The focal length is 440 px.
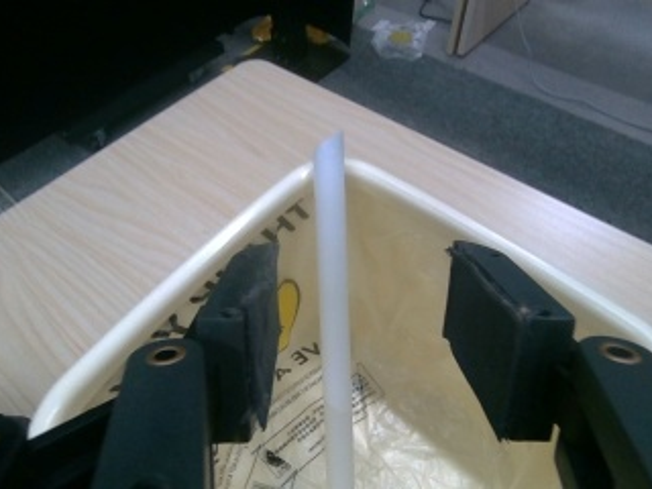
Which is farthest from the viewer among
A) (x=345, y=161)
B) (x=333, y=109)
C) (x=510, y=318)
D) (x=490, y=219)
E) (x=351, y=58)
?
(x=351, y=58)

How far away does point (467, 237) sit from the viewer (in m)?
0.167

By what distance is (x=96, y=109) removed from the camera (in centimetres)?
132.5

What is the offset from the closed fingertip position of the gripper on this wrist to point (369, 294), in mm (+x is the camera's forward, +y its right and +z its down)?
(122, 15, 20)

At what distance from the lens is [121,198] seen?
381 millimetres

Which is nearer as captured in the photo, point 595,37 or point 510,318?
point 510,318

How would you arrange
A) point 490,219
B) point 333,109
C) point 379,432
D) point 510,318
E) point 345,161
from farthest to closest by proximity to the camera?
point 333,109, point 490,219, point 379,432, point 345,161, point 510,318

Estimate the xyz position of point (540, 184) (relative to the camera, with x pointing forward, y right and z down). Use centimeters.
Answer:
(124.3, 60.4, -16.9)

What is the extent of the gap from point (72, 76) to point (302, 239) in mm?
1279

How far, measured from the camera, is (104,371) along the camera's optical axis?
0.143m

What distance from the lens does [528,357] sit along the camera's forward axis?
0.235 ft

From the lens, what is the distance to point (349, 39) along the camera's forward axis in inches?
53.66

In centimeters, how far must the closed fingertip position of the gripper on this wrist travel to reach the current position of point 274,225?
7.9

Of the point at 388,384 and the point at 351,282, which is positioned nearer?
the point at 351,282

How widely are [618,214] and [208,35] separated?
133.8 cm

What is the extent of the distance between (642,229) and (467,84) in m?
0.711

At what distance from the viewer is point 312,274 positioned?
228 millimetres

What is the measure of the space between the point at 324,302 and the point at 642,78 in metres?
1.812

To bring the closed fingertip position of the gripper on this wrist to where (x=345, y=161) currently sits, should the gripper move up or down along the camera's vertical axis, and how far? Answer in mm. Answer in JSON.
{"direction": "up", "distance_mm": 41}

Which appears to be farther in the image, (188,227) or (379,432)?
(188,227)

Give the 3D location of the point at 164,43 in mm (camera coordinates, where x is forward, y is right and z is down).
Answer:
(1337, -493, -611)

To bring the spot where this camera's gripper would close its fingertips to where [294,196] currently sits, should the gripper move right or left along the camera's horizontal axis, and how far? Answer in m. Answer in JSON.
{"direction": "left", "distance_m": 0.021}

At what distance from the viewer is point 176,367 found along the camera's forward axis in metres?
0.064

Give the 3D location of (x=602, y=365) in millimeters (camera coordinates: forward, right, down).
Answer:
(63, 39, 17)

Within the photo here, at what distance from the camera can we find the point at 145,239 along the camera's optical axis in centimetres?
35.5

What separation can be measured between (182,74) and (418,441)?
1487 millimetres

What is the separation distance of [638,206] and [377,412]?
4.091 ft
